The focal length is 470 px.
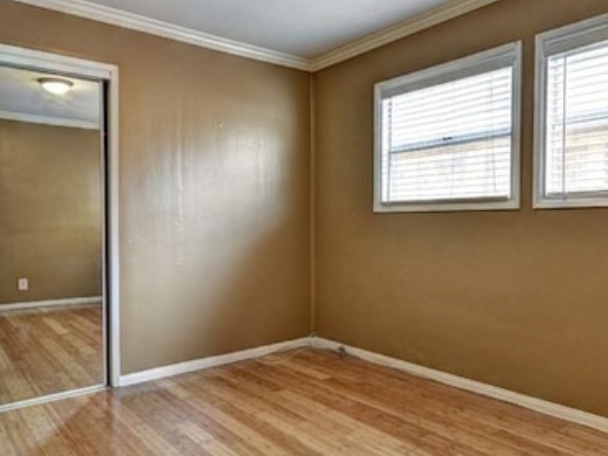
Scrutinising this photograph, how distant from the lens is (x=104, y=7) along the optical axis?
3225 mm

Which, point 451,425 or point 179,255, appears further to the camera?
point 179,255

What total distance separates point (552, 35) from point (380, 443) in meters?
2.53

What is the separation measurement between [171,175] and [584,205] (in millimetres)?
2831

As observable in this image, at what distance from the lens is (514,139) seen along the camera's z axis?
2998 millimetres

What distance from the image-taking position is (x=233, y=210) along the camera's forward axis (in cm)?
405

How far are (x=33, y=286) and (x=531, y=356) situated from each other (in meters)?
5.83

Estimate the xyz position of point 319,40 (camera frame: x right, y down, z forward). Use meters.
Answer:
(0.13, -1.59, 3.89)

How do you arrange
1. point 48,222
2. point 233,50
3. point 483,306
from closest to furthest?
1. point 483,306
2. point 233,50
3. point 48,222

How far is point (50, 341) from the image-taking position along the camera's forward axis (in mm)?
4656

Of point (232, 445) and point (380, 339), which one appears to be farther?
point (380, 339)

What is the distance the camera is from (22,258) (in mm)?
6052

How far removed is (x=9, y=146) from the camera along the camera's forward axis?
5927 millimetres

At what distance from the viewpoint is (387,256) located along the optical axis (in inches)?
153

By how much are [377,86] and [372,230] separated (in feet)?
3.94

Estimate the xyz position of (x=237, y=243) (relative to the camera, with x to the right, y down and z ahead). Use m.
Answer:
(-0.57, 0.12, 4.08)

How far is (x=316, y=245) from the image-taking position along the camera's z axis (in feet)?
15.0

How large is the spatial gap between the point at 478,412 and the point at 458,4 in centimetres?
268

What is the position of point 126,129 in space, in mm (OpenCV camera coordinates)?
(-1299, -728, 3434)

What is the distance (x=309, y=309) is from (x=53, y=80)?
10.9 ft

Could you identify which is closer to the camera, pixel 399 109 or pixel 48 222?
pixel 399 109

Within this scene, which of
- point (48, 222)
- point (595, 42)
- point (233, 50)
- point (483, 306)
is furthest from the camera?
point (48, 222)

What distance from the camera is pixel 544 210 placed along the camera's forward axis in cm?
287
